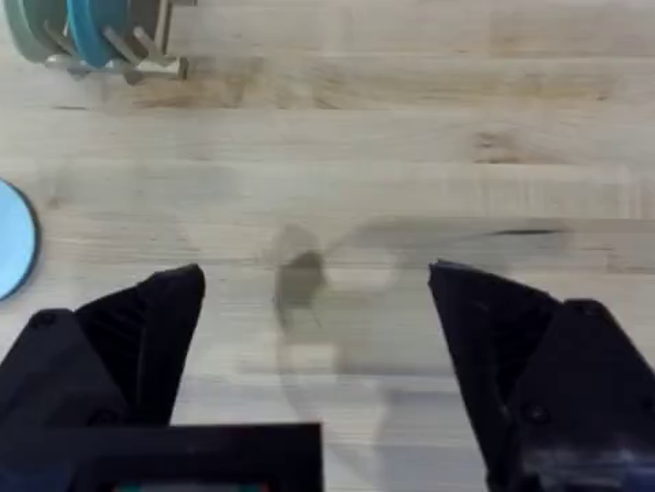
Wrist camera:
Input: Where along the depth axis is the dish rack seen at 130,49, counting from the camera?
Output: It's 39.3 cm away.
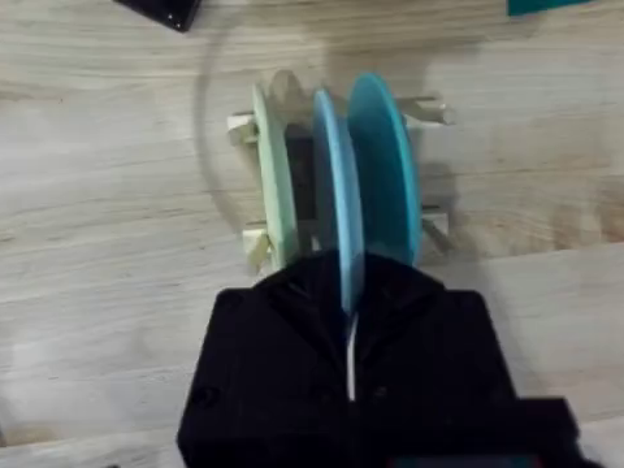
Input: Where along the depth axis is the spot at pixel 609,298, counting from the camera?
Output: It's 31.5 cm away.
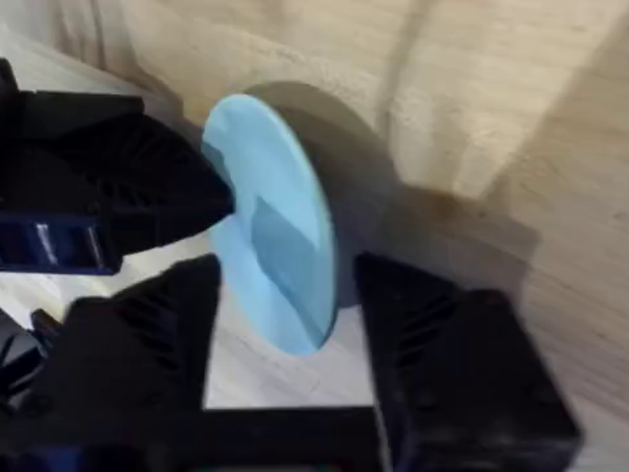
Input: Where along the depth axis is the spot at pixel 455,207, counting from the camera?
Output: It's 18.2 cm away.
